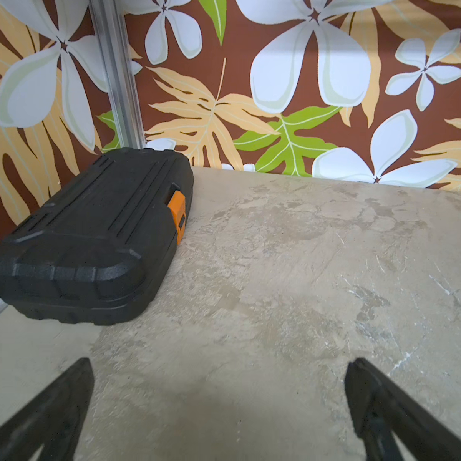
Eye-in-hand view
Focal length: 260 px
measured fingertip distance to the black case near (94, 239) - 18.0 centimeters.
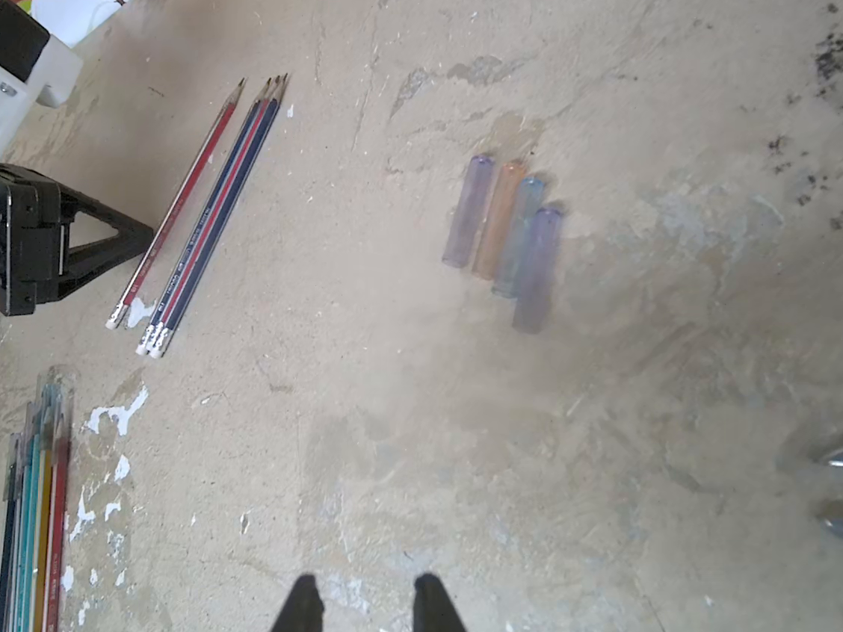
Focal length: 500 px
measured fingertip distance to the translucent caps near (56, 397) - 35.6 centimeters.
